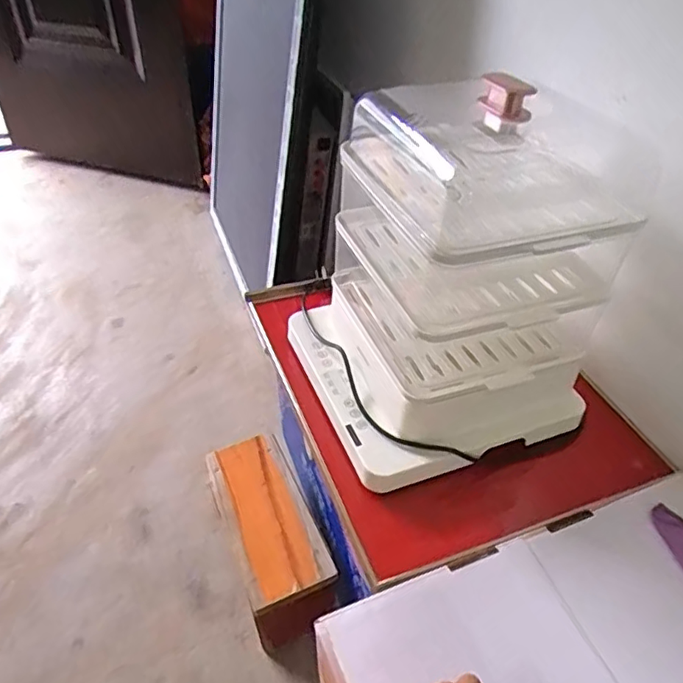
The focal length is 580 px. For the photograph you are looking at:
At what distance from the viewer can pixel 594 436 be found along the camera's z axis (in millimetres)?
773

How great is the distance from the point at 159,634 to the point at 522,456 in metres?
0.64

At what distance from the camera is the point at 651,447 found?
0.74m

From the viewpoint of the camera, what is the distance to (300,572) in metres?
0.83

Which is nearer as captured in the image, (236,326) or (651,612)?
(651,612)

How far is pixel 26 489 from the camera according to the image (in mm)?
1103

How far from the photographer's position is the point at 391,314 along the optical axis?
0.75 metres

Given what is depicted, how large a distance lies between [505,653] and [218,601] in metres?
0.56

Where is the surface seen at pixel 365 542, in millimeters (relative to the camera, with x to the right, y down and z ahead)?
(30, 254, 735)

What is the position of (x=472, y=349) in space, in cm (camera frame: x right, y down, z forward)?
(16.7, 1.0, 74.4)

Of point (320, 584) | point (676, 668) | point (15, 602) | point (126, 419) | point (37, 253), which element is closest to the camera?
point (676, 668)

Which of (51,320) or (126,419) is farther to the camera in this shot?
(51,320)

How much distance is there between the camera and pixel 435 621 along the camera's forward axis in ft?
1.89

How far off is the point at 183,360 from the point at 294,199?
0.46 metres

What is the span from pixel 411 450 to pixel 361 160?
1.180ft

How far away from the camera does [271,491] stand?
92.8cm

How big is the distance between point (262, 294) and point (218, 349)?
1.500 ft

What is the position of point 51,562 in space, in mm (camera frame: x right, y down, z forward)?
(-502, 384, 1009)

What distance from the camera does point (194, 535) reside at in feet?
3.50

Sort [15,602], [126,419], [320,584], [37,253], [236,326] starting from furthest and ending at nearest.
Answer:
[37,253], [236,326], [126,419], [15,602], [320,584]

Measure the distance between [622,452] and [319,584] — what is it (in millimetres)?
451

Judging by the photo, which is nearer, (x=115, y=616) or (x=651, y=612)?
(x=651, y=612)

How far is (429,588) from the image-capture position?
0.59m
